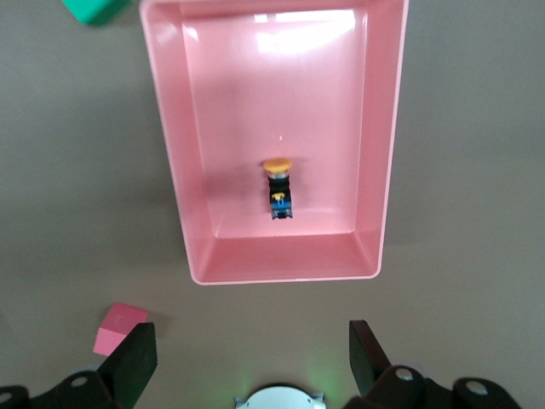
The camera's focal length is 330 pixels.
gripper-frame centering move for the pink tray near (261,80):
Left: 0.3 cm, up: 18.6 cm
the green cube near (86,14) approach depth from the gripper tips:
20.7 cm
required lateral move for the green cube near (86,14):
Left
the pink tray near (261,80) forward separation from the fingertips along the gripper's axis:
27.1 cm
